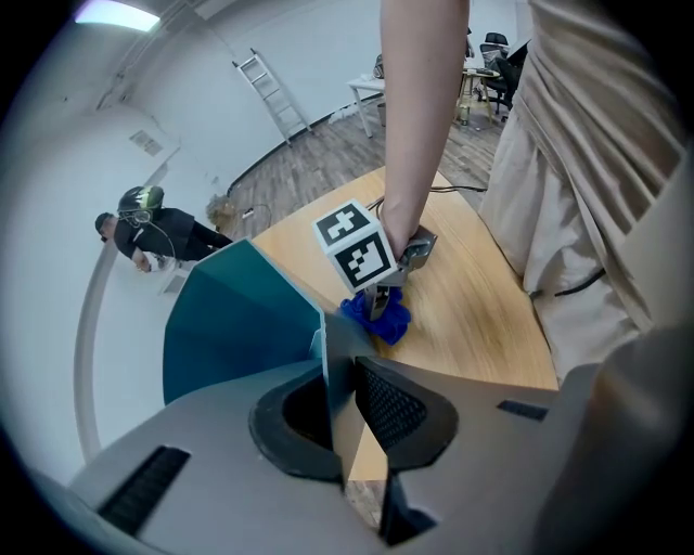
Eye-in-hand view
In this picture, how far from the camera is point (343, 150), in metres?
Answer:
1.938 m
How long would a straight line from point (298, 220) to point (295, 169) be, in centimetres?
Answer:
227.9 cm
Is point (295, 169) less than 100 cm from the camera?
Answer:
nope
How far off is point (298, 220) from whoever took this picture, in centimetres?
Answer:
54.6 cm
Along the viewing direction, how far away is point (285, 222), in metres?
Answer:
0.568 m
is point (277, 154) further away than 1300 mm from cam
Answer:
yep
